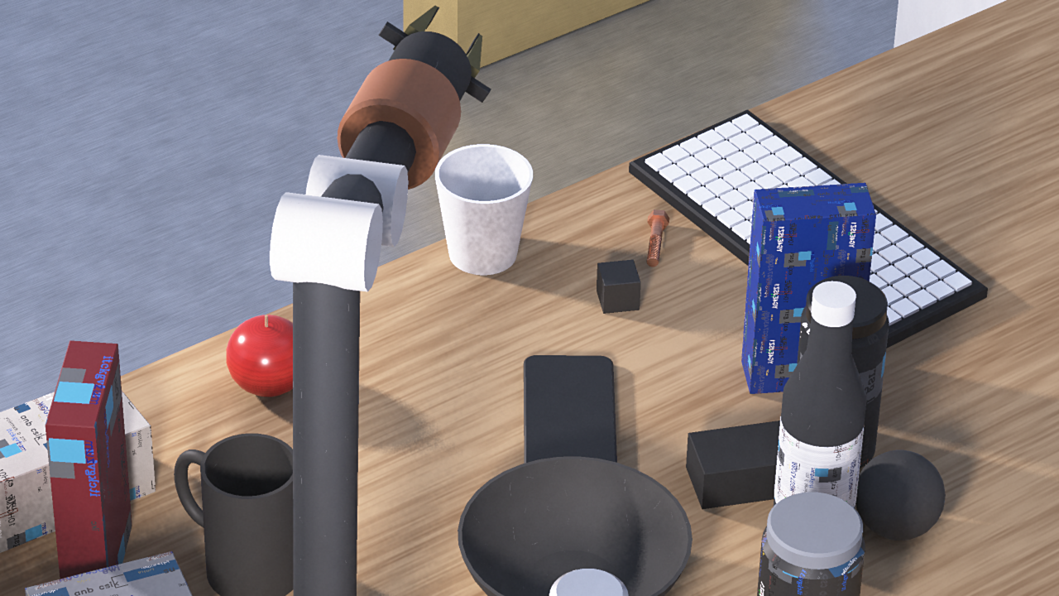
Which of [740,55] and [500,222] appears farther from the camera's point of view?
[740,55]

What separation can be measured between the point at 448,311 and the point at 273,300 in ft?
4.123

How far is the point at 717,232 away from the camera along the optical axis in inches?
109.44

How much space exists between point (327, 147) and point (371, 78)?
191.8 centimetres

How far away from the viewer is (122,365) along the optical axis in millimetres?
3853

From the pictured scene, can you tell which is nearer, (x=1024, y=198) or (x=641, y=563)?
(x=641, y=563)

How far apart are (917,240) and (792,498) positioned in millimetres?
481

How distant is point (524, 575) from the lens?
2.473 metres

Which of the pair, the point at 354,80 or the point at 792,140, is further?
the point at 354,80

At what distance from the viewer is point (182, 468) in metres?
2.458

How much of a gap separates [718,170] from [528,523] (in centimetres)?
46.2

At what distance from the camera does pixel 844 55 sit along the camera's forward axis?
4.354 meters

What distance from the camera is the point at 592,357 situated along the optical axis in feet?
8.726

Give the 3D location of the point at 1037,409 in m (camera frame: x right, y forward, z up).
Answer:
(0.395, 2.633, -0.086)

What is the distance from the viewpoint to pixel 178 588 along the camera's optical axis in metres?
2.359

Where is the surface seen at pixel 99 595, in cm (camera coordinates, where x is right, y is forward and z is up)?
(-29.8, 235.3, -20.6)

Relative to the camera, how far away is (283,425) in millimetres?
2603
